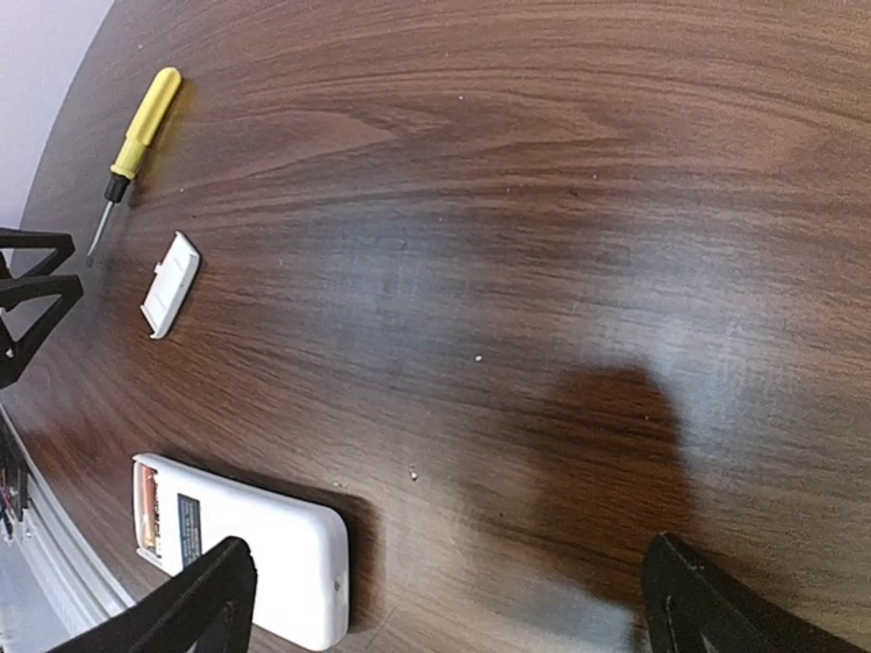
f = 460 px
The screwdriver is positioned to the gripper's left.
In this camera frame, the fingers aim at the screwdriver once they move up.
